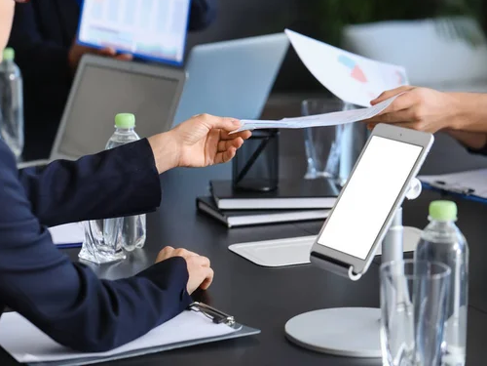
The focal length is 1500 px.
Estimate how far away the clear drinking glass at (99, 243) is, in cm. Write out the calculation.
Opposite edges: (78, 254), (125, 254)
Physical size ≈ 7.5 cm
Size in pixels = 125 - 78 = 47 px
Distance from the camera = focal length · physical size / size in pixels = 1500 · 7.5 / 47 = 239.4 cm
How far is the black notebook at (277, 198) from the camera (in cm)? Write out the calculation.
Opposite edges: (212, 194), (338, 193)
Physical size ≈ 22.0 cm
Size in pixels = √((338 - 212)² + (194 - 193)²) = 126 px
Distance from the camera = focal length · physical size / size in pixels = 1500 · 22.0 / 126 = 261.9 cm
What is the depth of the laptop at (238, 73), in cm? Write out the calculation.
Opposite edges: (173, 123), (286, 35)
Physical size ≈ 31.5 cm
Size in pixels = √((286 - 173)² + (123 - 35)²) = 143 px
Distance from the camera = focal length · physical size / size in pixels = 1500 · 31.5 / 143 = 330.4 cm
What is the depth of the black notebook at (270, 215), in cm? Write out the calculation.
Opposite edges: (195, 203), (325, 219)
Physical size ≈ 22.3 cm
Size in pixels = √((325 - 195)² + (219 - 203)²) = 131 px
Distance from the camera = focal length · physical size / size in pixels = 1500 · 22.3 / 131 = 255.3 cm
